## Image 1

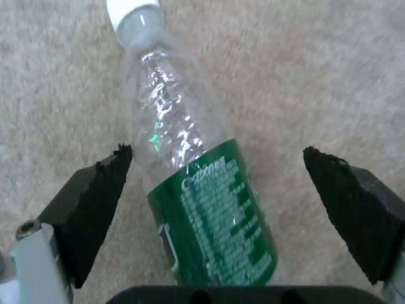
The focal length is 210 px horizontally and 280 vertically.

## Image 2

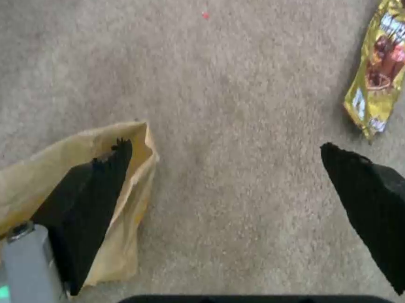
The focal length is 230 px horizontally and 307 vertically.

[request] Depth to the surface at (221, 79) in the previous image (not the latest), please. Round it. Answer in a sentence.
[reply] From the look of it, the surface at (221, 79) in the previous image (not the latest) is 6in from the camera.
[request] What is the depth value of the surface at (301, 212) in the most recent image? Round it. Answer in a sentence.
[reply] Looking through the camera, the surface at (301, 212) in the most recent image is about 9in away.
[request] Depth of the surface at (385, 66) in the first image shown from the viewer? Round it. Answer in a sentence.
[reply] The camera depth at the surface at (385, 66) in the first image shown is 7in.
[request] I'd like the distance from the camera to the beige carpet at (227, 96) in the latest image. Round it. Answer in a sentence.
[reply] In camera coordinates, the beige carpet at (227, 96) in the latest image has a depth of 10in.
